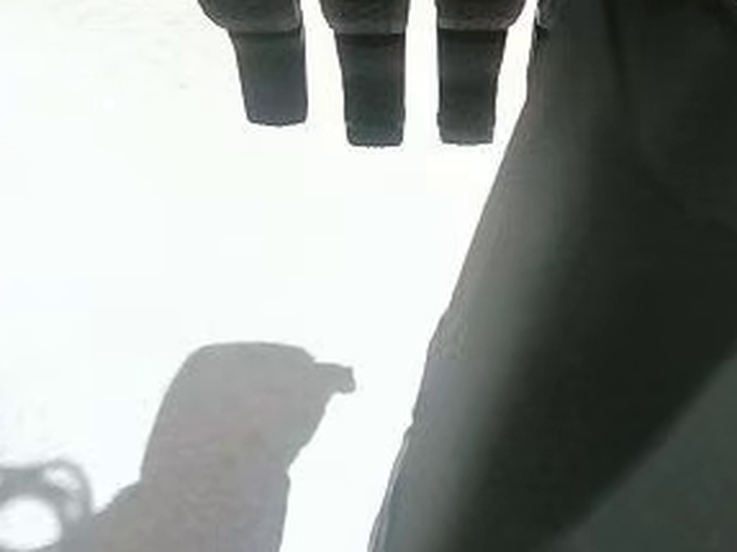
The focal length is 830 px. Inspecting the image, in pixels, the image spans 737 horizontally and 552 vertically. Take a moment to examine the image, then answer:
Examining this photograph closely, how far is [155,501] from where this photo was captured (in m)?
0.528

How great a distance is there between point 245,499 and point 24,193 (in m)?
0.250

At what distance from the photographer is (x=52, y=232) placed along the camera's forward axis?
57.3 centimetres

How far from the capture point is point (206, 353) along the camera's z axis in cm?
56.0

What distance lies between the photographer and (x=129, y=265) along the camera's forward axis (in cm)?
57.3

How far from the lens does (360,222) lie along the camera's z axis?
0.603 metres

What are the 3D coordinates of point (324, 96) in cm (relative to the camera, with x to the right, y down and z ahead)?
(-3.5, -13.9, 63.3)

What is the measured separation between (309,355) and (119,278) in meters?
0.135

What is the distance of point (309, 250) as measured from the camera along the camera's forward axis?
592 millimetres

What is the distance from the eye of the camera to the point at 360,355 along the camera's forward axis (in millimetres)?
572

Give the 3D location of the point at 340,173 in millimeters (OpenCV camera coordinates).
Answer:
(-21, -76, 614)

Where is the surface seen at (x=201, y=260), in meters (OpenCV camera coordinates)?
(-0.113, -0.012, 0.580)

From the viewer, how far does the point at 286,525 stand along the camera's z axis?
0.533 m

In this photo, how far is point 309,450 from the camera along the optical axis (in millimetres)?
549
